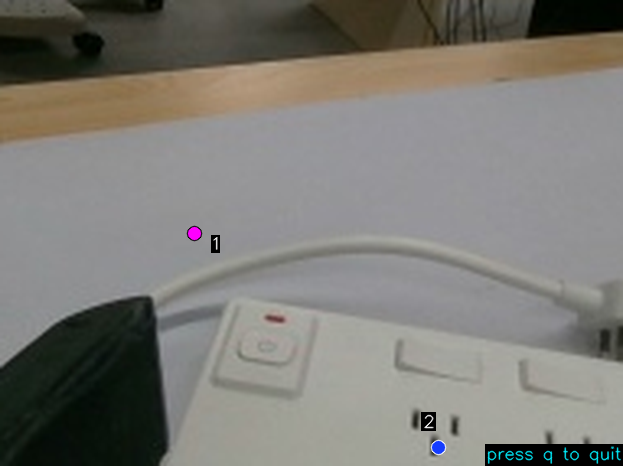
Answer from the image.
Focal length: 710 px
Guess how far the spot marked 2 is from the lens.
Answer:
Measured from the camera, the spot marked 2 is 0.210 m away.
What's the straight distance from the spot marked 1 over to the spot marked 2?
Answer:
The spot marked 1 and the spot marked 2 sit about 0.157 m from each other.
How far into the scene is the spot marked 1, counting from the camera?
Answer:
The distance from the camera to the spot marked 1 is 0.322 m.
